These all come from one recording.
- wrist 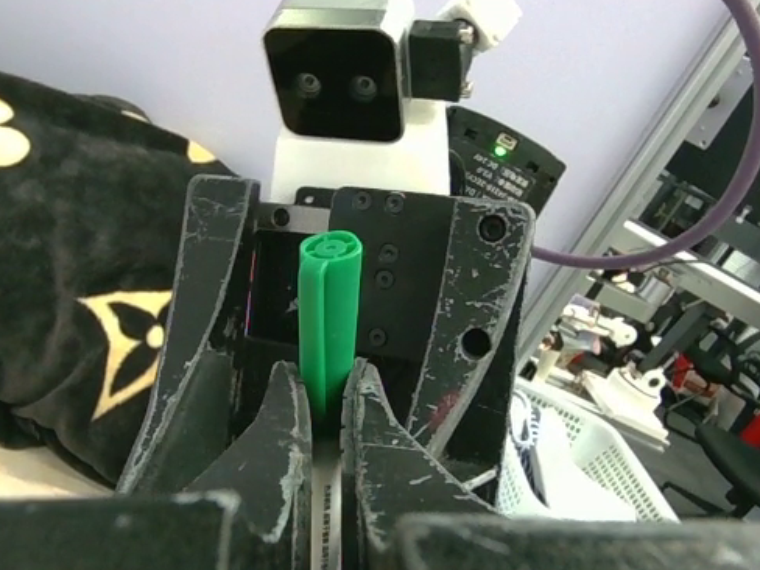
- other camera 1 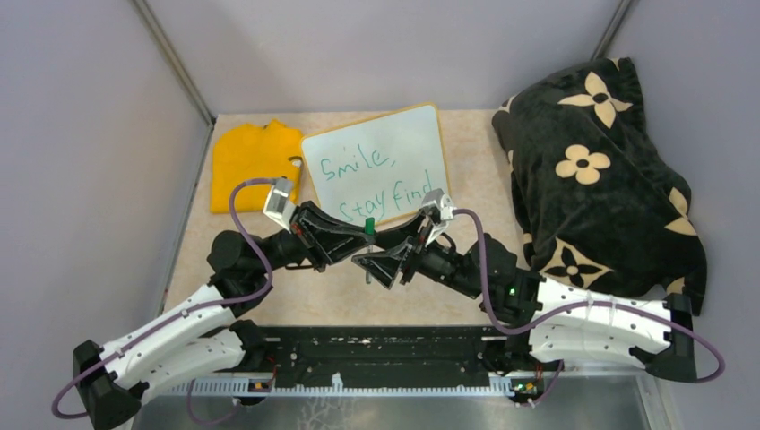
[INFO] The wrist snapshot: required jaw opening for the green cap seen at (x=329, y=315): 1.2 centimetres.
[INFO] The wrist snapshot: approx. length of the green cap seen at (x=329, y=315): 4.2 centimetres.
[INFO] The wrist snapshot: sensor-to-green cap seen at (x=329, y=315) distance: 13.2 centimetres.
